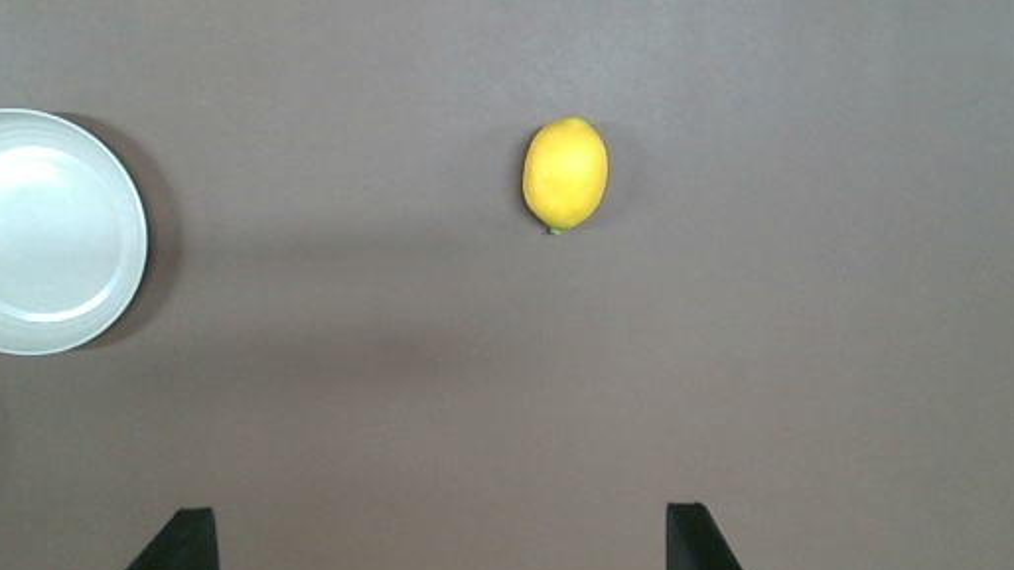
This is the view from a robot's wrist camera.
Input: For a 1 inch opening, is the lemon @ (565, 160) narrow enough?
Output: No.
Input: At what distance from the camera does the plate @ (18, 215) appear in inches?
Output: 24.3
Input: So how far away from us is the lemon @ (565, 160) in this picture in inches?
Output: 22.3
